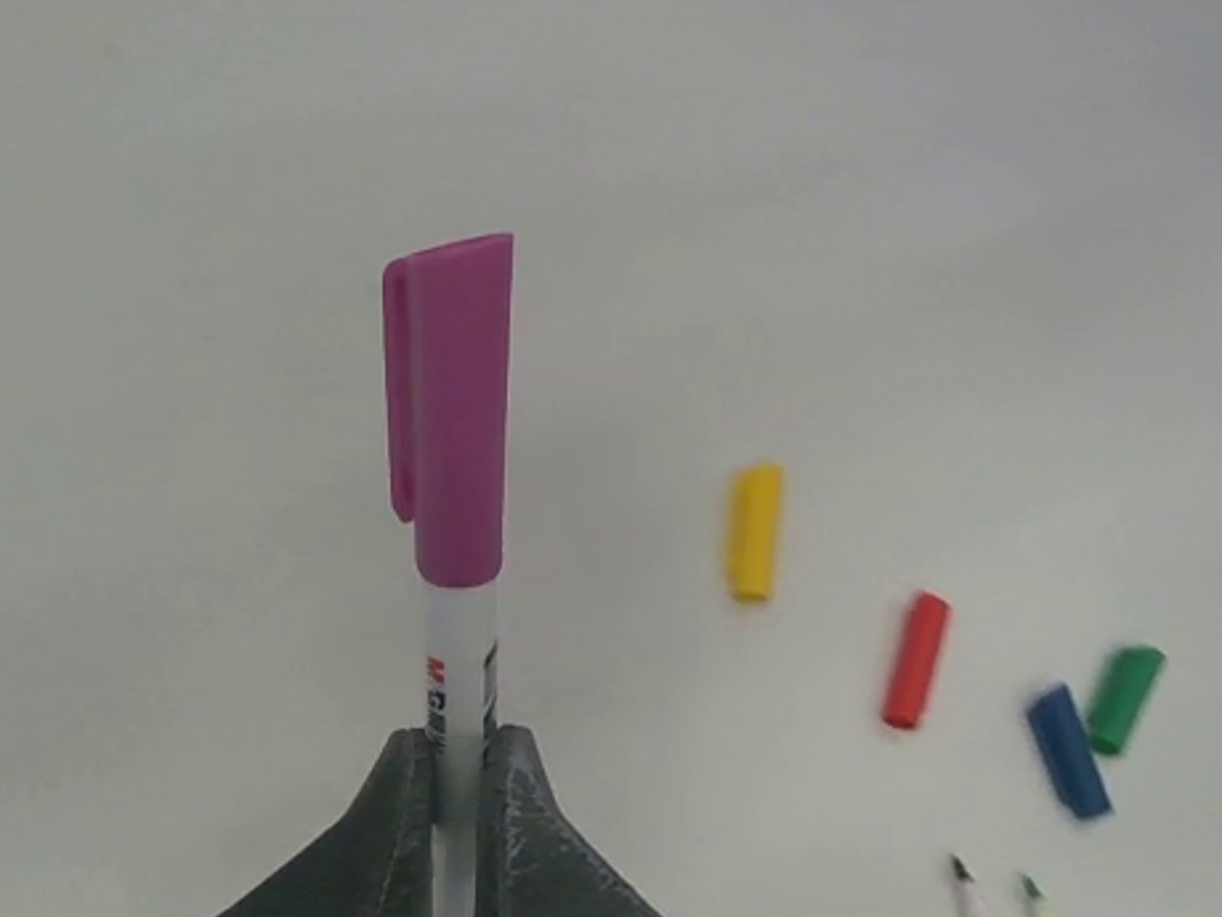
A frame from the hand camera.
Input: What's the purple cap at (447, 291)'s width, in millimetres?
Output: About 14 mm across.
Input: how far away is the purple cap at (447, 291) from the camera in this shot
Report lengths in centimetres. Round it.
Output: Looks like 11 cm.
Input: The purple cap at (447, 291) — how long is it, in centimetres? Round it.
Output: 4 cm, roughly.
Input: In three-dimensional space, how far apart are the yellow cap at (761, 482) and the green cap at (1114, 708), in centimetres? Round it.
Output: That's roughly 14 cm.
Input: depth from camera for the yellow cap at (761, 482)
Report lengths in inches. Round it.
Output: 12 in.
